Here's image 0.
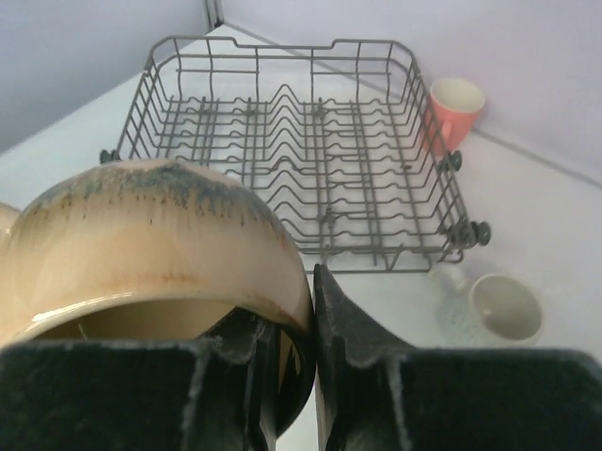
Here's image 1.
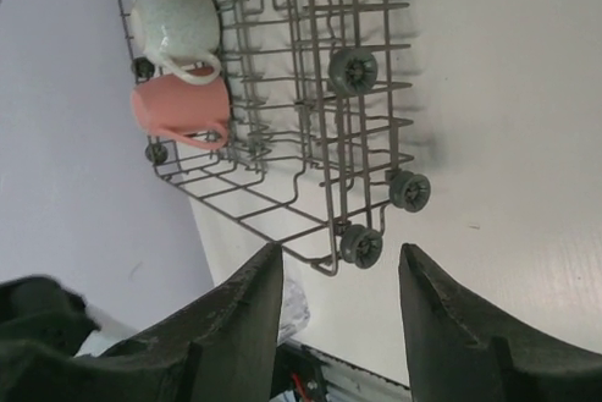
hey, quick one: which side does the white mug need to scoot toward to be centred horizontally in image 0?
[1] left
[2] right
1
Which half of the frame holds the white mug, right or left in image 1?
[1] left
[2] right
1
